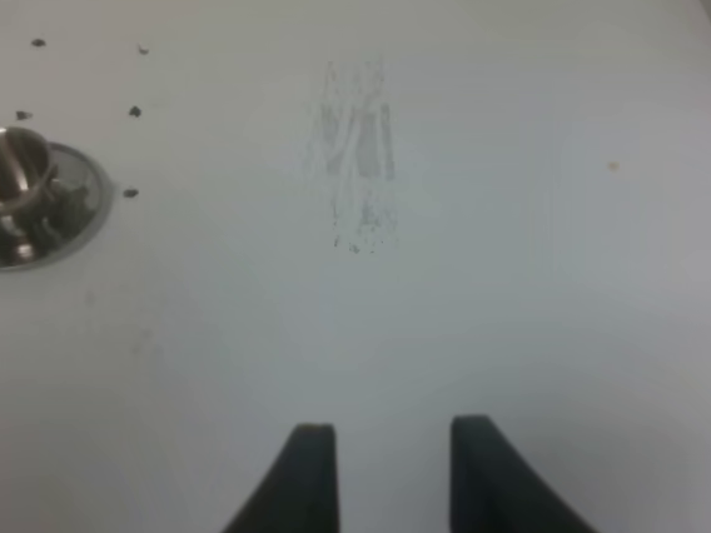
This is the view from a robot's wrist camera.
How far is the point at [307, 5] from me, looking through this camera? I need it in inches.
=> Approximately 22.3 in.
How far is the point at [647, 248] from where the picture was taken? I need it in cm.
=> It's 42.9 cm away.
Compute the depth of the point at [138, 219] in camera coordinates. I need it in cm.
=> 44.7 cm from the camera.
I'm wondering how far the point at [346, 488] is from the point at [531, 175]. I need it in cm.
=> About 22.4 cm.
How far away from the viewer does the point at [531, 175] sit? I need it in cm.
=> 46.2 cm or so.
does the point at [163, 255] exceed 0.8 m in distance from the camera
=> no
